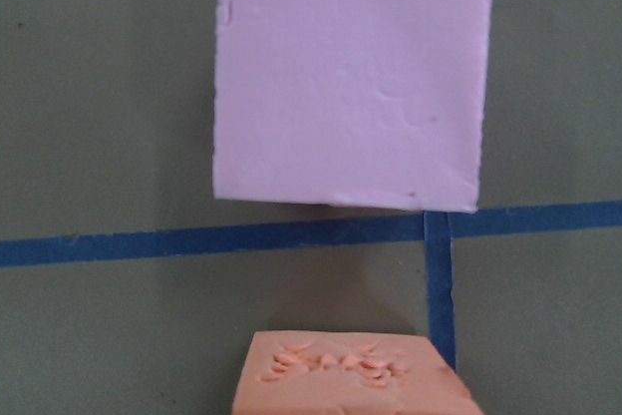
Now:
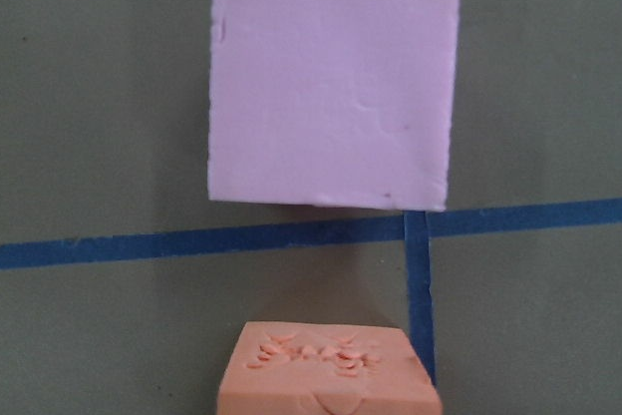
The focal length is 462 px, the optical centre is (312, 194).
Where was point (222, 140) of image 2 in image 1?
[229, 131]
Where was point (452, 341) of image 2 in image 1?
[473, 349]
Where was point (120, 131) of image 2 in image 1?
[120, 122]
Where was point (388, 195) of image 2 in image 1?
[413, 194]
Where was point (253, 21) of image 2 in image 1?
out of view
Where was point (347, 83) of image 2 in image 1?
[368, 68]
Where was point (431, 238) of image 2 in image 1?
[453, 239]
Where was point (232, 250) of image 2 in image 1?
[240, 250]
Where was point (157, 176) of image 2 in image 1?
[161, 170]
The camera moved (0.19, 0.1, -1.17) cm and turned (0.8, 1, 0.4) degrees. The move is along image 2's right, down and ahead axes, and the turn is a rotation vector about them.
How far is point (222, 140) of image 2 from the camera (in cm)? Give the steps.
Match in image 1: (229, 131)
Lens distortion: small
With the camera's turn undone = (229, 131) rotated by (-0.8, -1, -0.4) degrees = (220, 138)
Disparity in x = 220 - 222 = -2 px, too small to triangulate
Depth by eye ≈ 11.7 cm
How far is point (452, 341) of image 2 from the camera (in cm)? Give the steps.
Match in image 1: (473, 349)
Lens distortion: small
With the camera's turn undone = (473, 349) rotated by (-0.8, -1, -0.4) degrees = (466, 354)
Disparity in x = 466 - 452 = 14 px
Pixels from centre = 466 - 312 = 154 px
Depth = (focal length * move right - pixels from centre * move ahead) / disparity = (462 * 0.19 - 154 * (-1.17)) / 14 = (87.78 - (-180.18)) / 14 = 267.96 / 14 = 19.1 cm
